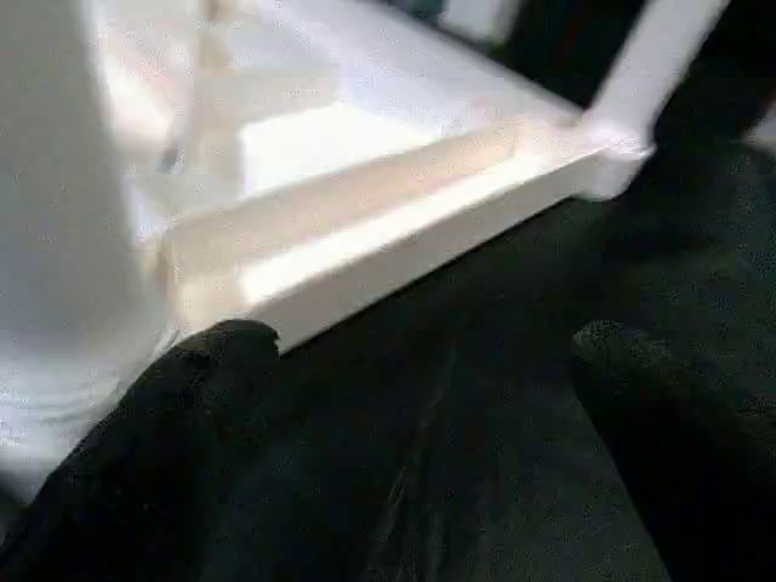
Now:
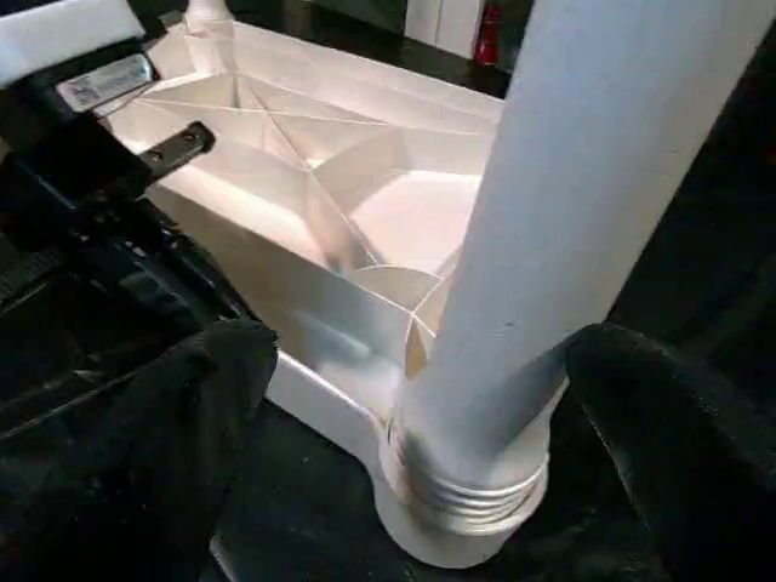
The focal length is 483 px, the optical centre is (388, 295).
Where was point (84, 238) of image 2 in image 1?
out of view
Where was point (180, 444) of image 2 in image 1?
on the gripper
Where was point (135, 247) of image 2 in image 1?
out of view
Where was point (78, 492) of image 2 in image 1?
on the gripper
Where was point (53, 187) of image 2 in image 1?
out of view
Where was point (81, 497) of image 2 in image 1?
on the gripper
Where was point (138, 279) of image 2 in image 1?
out of view
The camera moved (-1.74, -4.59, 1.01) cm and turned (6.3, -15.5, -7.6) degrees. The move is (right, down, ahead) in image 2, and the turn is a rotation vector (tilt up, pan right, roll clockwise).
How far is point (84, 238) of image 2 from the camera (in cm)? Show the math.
Same point in image 1: out of view, so can't triangulate
Depth by eye: about 19.4 cm
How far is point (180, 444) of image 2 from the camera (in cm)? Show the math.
Same point in image 1: it moves with the camera, so can't triangulate
Depth by eye: about 6.6 cm
